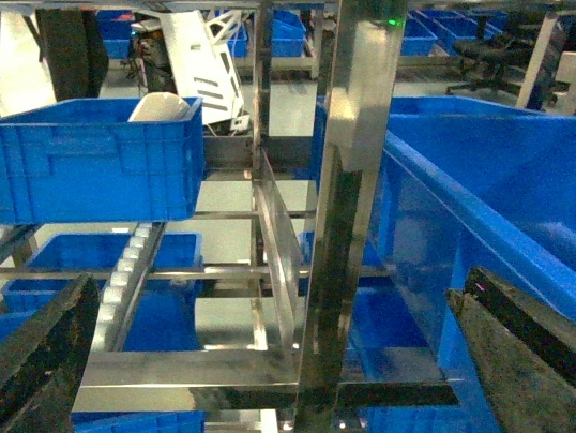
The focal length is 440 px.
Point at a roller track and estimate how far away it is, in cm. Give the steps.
Location: (121, 283)
Edge pixels: (108, 280), (141, 292)
Span in the image = √((141 − 108)² + (292 − 280)²) = 35 px
Actual span ≈ 4.4 cm
Distance from the camera = focal length × actual span ÷ span in the image = 440 × 4.4 ÷ 35 = 55.3 cm
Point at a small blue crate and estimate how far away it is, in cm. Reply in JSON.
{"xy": [89, 161], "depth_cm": 65.4}
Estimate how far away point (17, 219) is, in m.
0.683
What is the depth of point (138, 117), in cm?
93.3
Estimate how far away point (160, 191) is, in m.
0.683
